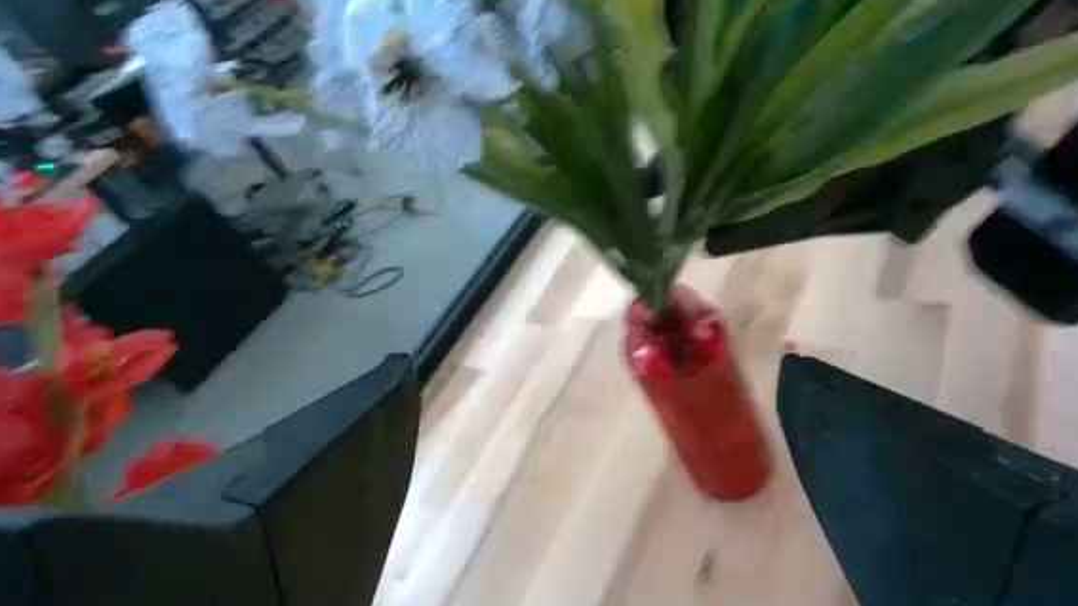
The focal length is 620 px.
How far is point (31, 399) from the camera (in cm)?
15.9
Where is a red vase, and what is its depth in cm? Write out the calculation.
Pixel: (678, 345)
Edge pixels: (658, 410), (744, 380)
Span in the image = √((744 - 658)² + (410 - 380)²) = 91 px
Real span ≈ 4.5 cm
Distance = focal length · real span / span in the image = 620 · 4.5 / 91 = 30.7 cm
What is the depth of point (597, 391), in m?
0.440
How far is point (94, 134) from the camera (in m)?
2.666
